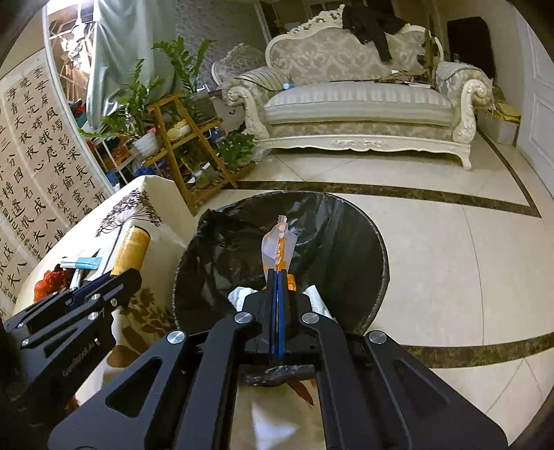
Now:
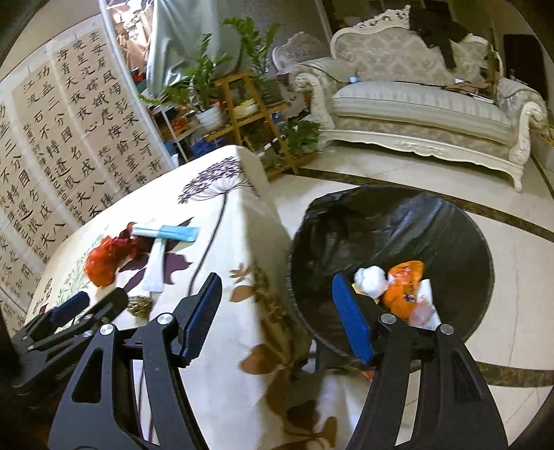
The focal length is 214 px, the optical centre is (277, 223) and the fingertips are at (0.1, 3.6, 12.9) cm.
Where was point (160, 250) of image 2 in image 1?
[77, 279]
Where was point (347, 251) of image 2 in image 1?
[238, 263]
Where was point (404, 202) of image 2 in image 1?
[294, 206]
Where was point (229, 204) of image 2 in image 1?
[121, 234]
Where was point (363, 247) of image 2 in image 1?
[253, 257]
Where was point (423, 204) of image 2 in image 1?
[312, 206]
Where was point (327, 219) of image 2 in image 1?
[213, 234]
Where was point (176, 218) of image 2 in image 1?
[91, 250]
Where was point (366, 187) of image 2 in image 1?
[254, 197]
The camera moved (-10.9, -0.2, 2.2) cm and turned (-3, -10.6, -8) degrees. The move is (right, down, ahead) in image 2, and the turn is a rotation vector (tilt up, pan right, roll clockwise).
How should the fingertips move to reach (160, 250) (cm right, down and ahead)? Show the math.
In image 1: (77, 279)
Lens distortion: too large to triangulate
Depth by eye ≈ 21.4 cm
Right of the camera ≈ -13.2 cm
Down from the camera ≈ 3.1 cm
From the fingertips = (right, down, depth) − fingertips = (-13.2, 3.1, 21.4) − (0.1, 3.6, 12.9) = (-13.3, -0.5, 8.5) cm
Is that point where the fingertips would close? no
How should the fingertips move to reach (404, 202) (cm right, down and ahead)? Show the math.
In image 1: (294, 206)
Lens distortion: too large to triangulate
Depth by eye ≈ 29.5 cm
Right of the camera ≈ 20.1 cm
Down from the camera ≈ -3.3 cm
From the fingertips = (right, down, depth) − fingertips = (20.1, -3.3, 29.5) − (0.1, 3.6, 12.9) = (20.0, -6.9, 16.6) cm
Is that point where the fingertips would close? no
